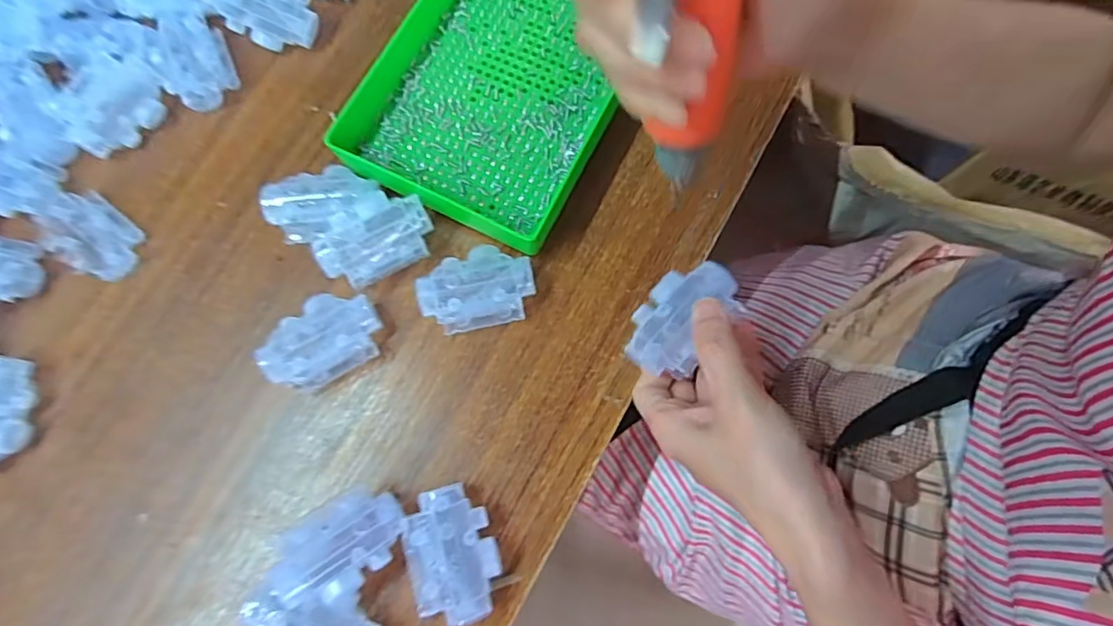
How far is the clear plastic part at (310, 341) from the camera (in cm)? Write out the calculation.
Opposite edges: (262, 373), (375, 309)
Actual size ≈ 7.8 cm
Size in the image = √((375 − 262)² + (373 − 309)²) = 130 px
Focal length ≈ 580 px
Distance from the camera = focal length × actual size / size in the image = 580 × 7.8 / 130 = 34.8 cm
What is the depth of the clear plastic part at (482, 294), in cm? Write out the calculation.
Opposite edges: (416, 300), (533, 275)
Actual size ≈ 7.3 cm
Size in the image = √((533 − 416)² + (300 − 275)²) = 120 px
Distance from the camera = focal length × actual size / size in the image = 580 × 7.3 / 120 = 35.3 cm
